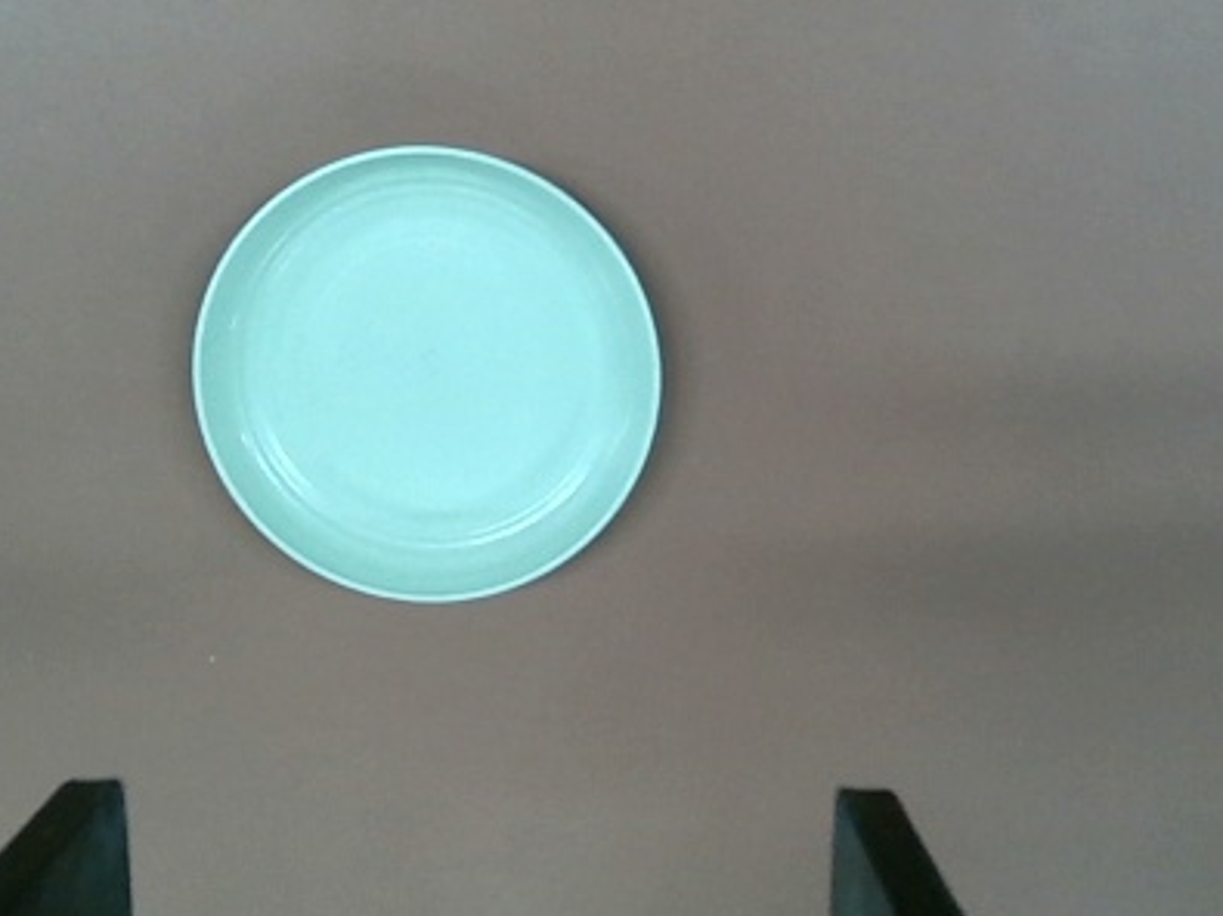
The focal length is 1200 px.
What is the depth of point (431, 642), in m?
0.560
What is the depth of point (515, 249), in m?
0.511
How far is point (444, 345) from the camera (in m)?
0.523
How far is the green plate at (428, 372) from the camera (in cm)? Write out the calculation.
Actual size ≈ 20.0 cm
Opposite edges: (193, 374), (664, 374)
Apparent size = 664 − 193 = 471 px
Distance = focal length × actual size / apparent size = 1200 × 20.0 / 471 = 51.0 cm
